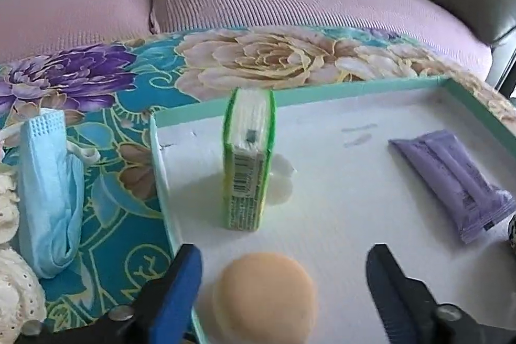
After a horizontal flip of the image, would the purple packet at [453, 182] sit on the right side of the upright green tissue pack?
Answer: no
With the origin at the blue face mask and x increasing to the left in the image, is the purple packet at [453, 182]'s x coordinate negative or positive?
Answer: negative
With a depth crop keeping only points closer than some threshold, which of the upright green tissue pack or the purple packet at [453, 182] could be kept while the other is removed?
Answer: the upright green tissue pack
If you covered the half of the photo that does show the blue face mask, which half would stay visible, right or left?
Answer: right
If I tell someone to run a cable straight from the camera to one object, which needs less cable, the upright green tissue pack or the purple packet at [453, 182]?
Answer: the upright green tissue pack
